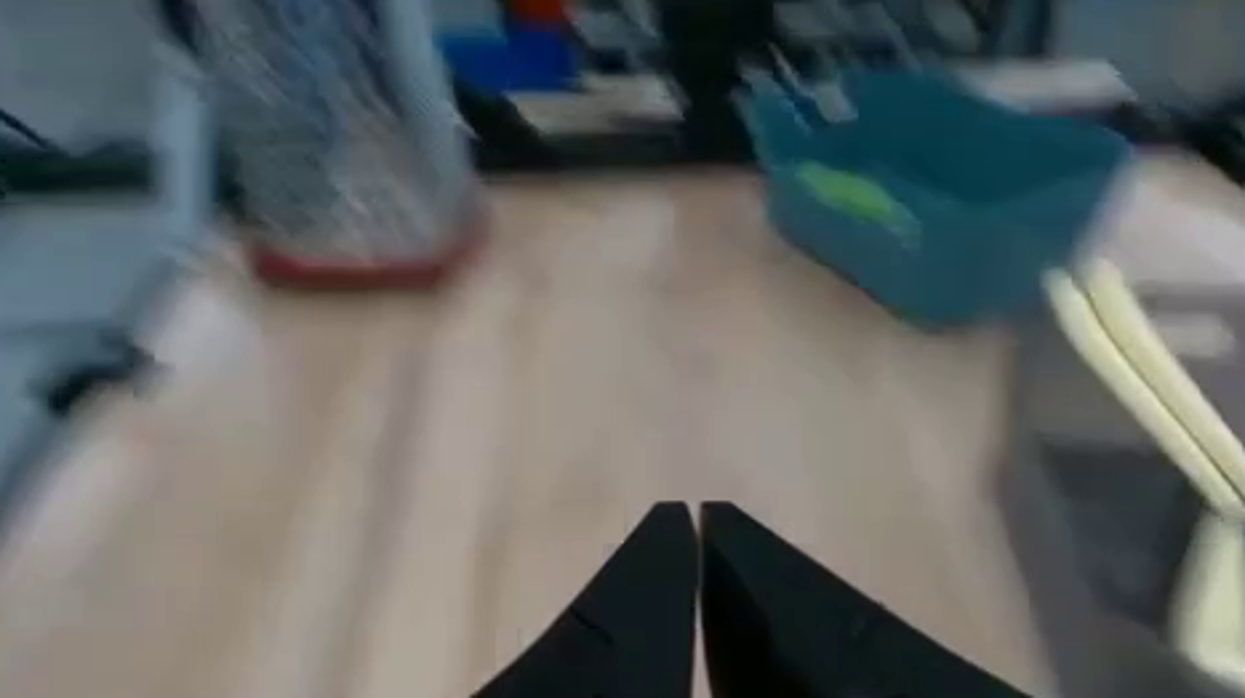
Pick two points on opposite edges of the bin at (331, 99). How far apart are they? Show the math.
Real span: about 13.1 cm
Opposite edges: (217, 113), (437, 59)
Apparent span = sqrt((437 - 217)^2 + (113 - 59)^2) = 227 px
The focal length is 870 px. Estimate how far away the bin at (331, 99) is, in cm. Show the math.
Depth = focal length * real span / apparent span = 870 * 13.1 / 227 = 50.2 cm
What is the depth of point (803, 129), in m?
0.588
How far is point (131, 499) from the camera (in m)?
0.407
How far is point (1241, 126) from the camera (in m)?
0.630
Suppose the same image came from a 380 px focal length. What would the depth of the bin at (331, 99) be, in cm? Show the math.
Depth = focal length * real span / apparent span = 380 * 13.1 / 227 = 21.9 cm
